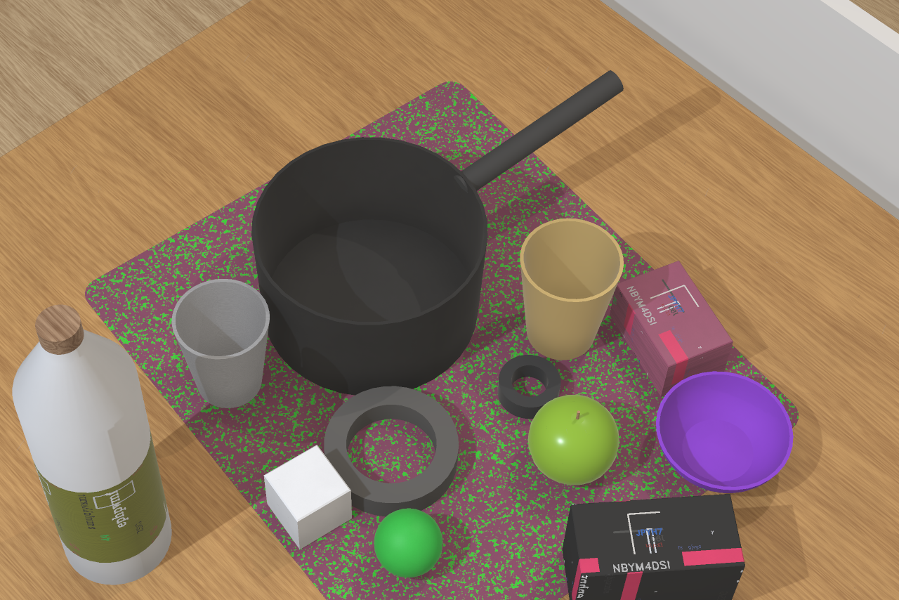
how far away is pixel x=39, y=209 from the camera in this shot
About 1.58 m

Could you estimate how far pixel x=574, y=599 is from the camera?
About 1.34 m

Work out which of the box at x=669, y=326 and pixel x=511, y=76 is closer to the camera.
The box at x=669, y=326

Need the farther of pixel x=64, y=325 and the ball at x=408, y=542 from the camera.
The ball at x=408, y=542

